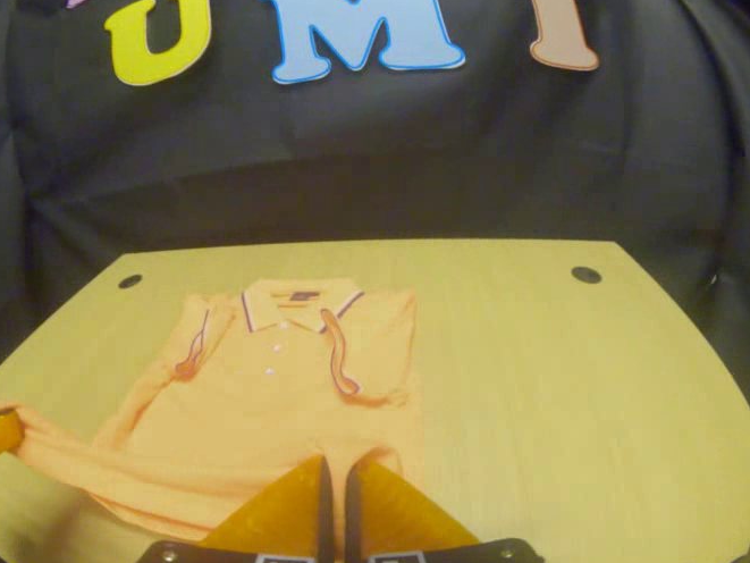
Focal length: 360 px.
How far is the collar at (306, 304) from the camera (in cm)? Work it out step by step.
True span ≈ 15.6 cm
Edges: (243, 306), (351, 304)
Apparent span = √((351 − 243)² + (306 − 304)²) = 108 px
Distance = focal length × true span / apparent span = 360 × 15.6 / 108 = 52.0 cm
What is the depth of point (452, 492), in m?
0.248
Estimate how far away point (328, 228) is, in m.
0.694
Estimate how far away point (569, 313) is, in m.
0.422
